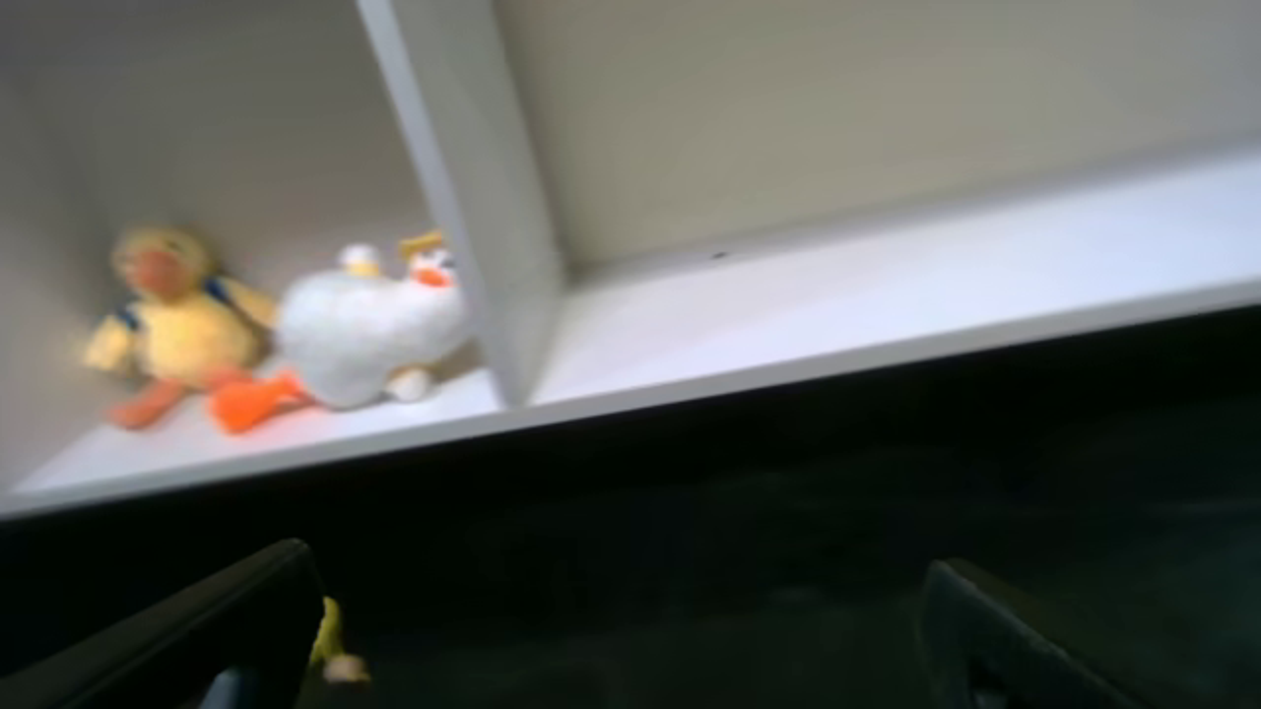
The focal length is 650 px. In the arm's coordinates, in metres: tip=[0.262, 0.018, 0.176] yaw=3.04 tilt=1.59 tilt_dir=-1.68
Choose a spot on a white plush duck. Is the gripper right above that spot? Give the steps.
White plush duck: at (365, 333)
Spot straight below the gripper: below the image
Offset right in the image ≈ -0.153 m
Offset up in the image ≈ 0.230 m
Image right, in the arm's axes = (cos(yaw), sin(yaw)) = (cos(3.04), sin(3.04)) = (-0.995, 0.101)
Image up, in the arm's axes = (-sin(yaw), cos(yaw)) = (-0.101, -0.995)
Move = offset right × image right + offset up × image up = -0.153 × (-0.995, 0.101) + 0.230 × (-0.101, -0.995) = (0.129, -0.244) m
Target = tip + move = (0.262, 0.018) + (0.129, -0.244) = (0.391, -0.226) m
Distance to move = √(0.129² + (-0.244)²) = 0.276 m
Lined up (within 0.02 m)? 0.276 ≥ 0.02, so no
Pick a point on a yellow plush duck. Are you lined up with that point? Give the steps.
Yellow plush duck: at (174, 318)
Spot straight below the gripper: below the image
Offset right in the image ≈ -0.314 m
Offset up in the image ≈ 0.305 m
Image right, in the arm's axes = (cos(yaw), sin(yaw)) = (cos(3.04), sin(3.04)) = (-0.995, 0.101)
Image up, in the arm's axes = (-sin(yaw), cos(yaw)) = (-0.101, -0.995)
Move = offset right × image right + offset up × image up = -0.314 × (-0.995, 0.101) + 0.305 × (-0.101, -0.995) = (0.282, -0.335) m
Target = tip + move = (0.262, 0.018) + (0.282, -0.335) = (0.544, -0.317) m
Distance to move = √(0.282² + (-0.335)²) = 0.438 m
Lined up (within 0.02 m)? 0.438 ≥ 0.02, so no
